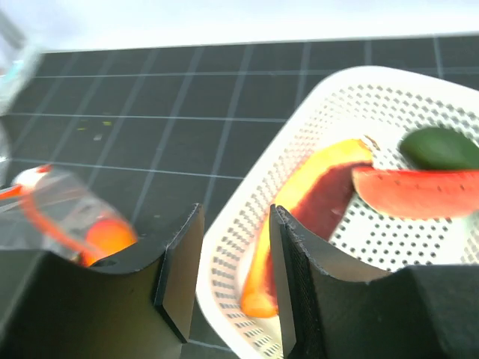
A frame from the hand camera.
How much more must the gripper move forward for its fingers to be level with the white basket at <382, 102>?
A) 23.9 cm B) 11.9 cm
A)
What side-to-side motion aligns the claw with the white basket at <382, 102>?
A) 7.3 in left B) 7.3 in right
B)
